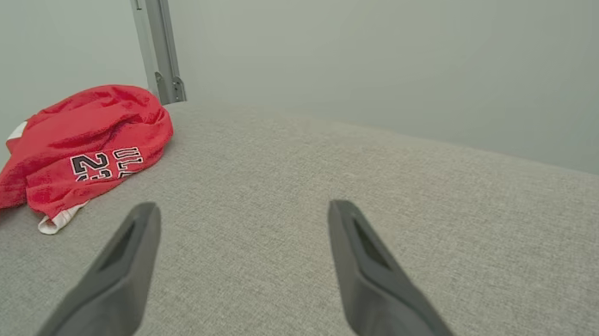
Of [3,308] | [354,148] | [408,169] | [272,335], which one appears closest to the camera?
[272,335]

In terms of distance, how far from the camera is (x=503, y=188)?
354 millimetres

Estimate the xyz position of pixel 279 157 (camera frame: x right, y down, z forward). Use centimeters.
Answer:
(-1.9, -1.0, 40.7)

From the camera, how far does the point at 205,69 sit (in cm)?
105.8

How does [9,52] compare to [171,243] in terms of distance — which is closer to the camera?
[171,243]

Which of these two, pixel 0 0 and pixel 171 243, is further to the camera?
pixel 0 0

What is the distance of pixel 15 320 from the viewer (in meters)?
0.25

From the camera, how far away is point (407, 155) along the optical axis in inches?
16.19

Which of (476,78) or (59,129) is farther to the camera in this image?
(476,78)

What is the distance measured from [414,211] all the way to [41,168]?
1.050 feet

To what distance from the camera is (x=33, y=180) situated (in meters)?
0.35

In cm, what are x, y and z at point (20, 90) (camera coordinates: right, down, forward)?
(-52.3, -14.8, 73.2)

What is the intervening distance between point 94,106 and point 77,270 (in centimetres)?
24.8

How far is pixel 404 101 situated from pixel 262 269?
625 millimetres

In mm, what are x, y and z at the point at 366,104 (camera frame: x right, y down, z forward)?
(128, -124, 871)

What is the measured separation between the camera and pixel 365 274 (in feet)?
0.29

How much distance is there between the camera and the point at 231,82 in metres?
1.03

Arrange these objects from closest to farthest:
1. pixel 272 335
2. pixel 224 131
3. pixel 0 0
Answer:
1. pixel 272 335
2. pixel 224 131
3. pixel 0 0

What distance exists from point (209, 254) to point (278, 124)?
9.36 inches

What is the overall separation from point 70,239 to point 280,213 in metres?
0.17

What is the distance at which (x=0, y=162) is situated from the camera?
726 millimetres

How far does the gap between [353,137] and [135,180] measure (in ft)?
0.73

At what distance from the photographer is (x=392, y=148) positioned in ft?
1.40
